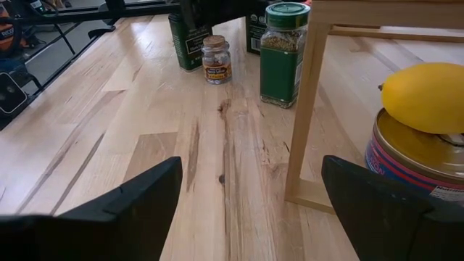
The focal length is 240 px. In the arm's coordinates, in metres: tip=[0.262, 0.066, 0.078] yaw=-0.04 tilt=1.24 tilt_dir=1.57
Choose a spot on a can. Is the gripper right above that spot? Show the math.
Can: pixel (417, 166)
Spot straight below the gripper: (257, 253)
Offset right in the image ≈ 0.115 m
Offset up in the image ≈ 0.037 m
Image right, in the arm's axes = (cos(yaw), sin(yaw)) = (cos(-0.04), sin(-0.04)) = (0.999, -0.040)
Image up, in the arm's axes = (-sin(yaw), cos(yaw)) = (0.040, 0.999)
Move = offset right * image right + offset up * image up = 0.115 * (0.999, -0.040) + 0.037 * (0.040, 0.999) = (0.116, 0.032) m
Target = tip + move = (0.262, 0.066) + (0.116, 0.032) = (0.378, 0.098) m
Distance to move = sqrt(0.116^2 + 0.032^2) = 0.120 m
Lined up (within 0.02 m)? 0.120 >= 0.02, so no
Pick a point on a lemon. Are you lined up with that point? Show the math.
Lemon: pixel (425, 88)
Spot straight below the gripper: (257, 253)
Offset right in the image ≈ 0.126 m
Offset up in the image ≈ 0.073 m
Image right, in the arm's axes = (cos(yaw), sin(yaw)) = (cos(-0.04), sin(-0.04)) = (0.999, -0.040)
Image up, in the arm's axes = (-sin(yaw), cos(yaw)) = (0.040, 0.999)
Move = offset right * image right + offset up * image up = 0.126 * (0.999, -0.040) + 0.073 * (0.040, 0.999) = (0.129, 0.068) m
Target = tip + move = (0.262, 0.066) + (0.129, 0.068) = (0.391, 0.134) m
Distance to move = sqrt(0.129^2 + 0.068^2) = 0.146 m
Lined up (within 0.02 m)? 0.146 >= 0.02, so no
